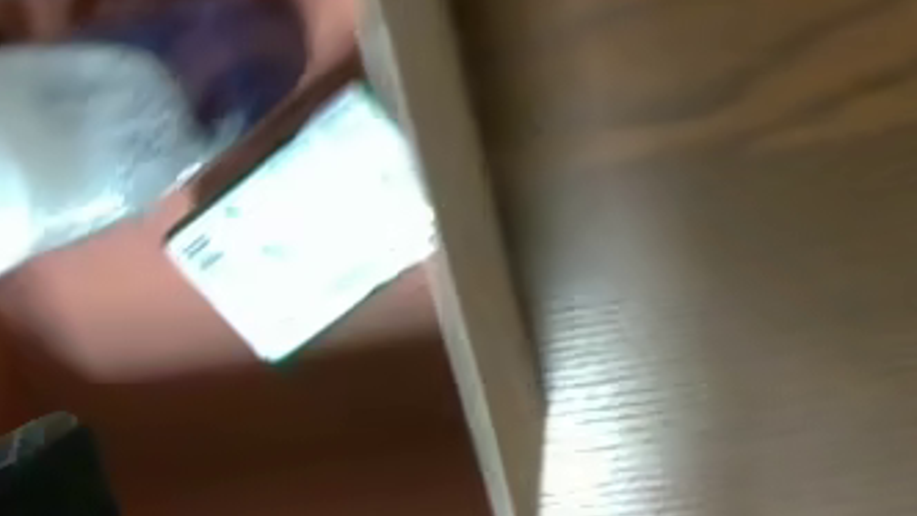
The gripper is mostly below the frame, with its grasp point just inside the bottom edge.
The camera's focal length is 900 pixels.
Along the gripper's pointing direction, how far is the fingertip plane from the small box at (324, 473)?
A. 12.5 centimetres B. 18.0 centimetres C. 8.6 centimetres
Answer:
B.
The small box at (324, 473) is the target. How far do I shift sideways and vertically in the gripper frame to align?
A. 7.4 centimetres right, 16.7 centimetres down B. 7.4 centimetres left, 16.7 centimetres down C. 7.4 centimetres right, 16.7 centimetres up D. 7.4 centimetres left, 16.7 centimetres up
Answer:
B.
